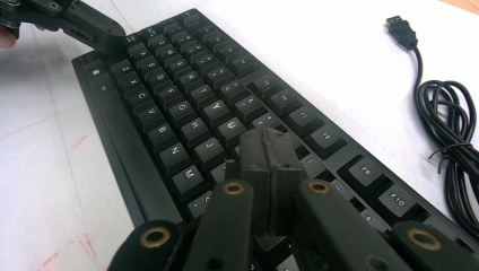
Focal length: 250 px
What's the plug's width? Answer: From the image, the width of the plug is estimated at 0.017 m.
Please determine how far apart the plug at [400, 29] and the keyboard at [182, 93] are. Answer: The actual distance between the plug at [400, 29] and the keyboard at [182, 93] is close to 0.209 m.
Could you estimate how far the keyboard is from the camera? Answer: From the viewpoint of this photo, the keyboard is 0.181 m away.
